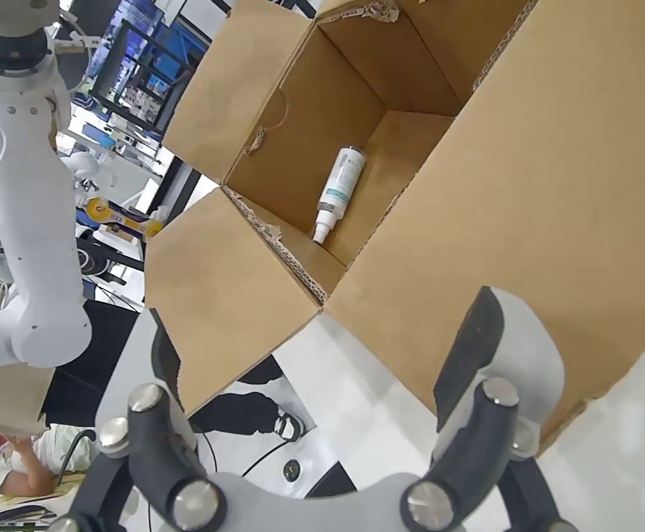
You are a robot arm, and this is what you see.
Need to know if the spot at (595, 119) is further from the camera than the spot at (379, 14). Yes or no? -> no
Checking: how far is the spot at (468, 222) from the spot at (120, 485)? -> About 0.155 meters, straight-line.
So how far away from us is the spot at (120, 485) in this picture? -> Estimated at 0.073 meters.
From this vantage point, how far off is the spot at (262, 65)? -> Close to 0.408 meters.
how far between the spot at (595, 119) and the spot at (262, 65) -> About 0.398 meters apart.
